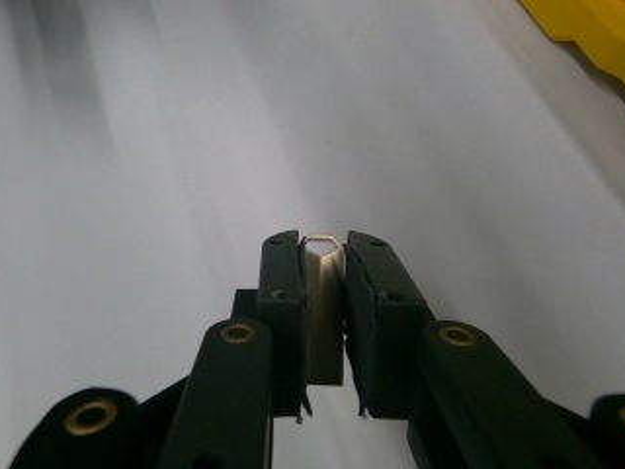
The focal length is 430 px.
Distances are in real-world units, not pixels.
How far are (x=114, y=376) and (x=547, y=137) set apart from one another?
188mm

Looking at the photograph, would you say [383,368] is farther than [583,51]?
No

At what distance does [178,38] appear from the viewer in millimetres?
202

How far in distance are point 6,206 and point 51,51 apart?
0.085 meters

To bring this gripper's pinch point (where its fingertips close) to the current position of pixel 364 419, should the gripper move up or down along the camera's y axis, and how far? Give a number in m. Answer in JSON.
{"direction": "down", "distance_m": 0.054}

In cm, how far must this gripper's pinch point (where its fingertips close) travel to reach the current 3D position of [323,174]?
6.7

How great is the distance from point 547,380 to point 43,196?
20.4 centimetres

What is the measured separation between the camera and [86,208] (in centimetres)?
17.1

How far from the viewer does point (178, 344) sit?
14.9cm

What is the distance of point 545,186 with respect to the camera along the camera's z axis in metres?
0.167

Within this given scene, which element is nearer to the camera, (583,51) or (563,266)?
(563,266)

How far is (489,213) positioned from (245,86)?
11.6 centimetres

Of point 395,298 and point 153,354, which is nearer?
point 395,298

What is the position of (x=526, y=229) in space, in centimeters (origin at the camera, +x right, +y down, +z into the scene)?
(7.8, -0.2, 16.1)

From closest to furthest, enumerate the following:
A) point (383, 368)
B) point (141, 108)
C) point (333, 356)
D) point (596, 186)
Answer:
1. point (383, 368)
2. point (333, 356)
3. point (596, 186)
4. point (141, 108)

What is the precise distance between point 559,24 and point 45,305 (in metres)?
0.235

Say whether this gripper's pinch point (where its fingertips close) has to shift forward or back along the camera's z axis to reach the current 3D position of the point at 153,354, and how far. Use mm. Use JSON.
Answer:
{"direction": "forward", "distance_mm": 36}

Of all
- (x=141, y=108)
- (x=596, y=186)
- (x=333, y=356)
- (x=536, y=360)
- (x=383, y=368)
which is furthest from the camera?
(x=141, y=108)

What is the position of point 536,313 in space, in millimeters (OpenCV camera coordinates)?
(76, 27, 150)

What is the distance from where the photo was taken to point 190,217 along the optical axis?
167 mm

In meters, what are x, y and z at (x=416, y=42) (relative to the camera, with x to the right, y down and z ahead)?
(0.047, -0.087, 0.194)

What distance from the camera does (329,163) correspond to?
17.4 centimetres

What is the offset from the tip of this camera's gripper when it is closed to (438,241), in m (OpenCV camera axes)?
(0.046, -0.004, 0.048)

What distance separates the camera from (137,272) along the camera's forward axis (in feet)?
0.524

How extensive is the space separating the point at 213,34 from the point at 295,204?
0.100 m

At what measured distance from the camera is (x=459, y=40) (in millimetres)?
194

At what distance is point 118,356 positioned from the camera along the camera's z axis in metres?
0.148
